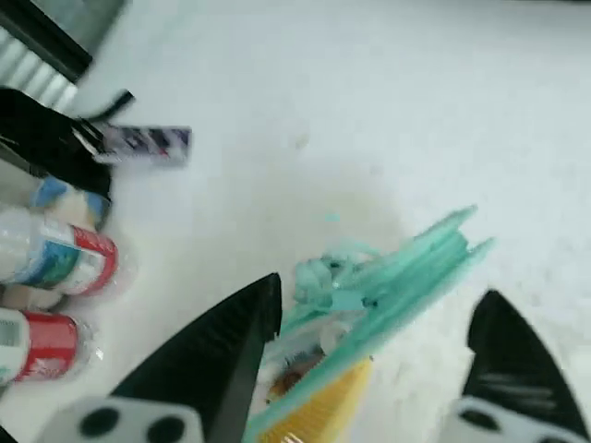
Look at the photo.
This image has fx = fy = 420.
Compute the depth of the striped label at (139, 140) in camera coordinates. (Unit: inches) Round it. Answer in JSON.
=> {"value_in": 18}
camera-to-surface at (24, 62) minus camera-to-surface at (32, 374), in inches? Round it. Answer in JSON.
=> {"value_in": 8}
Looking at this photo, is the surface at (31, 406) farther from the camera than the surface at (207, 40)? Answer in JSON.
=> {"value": false}
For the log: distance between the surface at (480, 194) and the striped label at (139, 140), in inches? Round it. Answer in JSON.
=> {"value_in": 14}
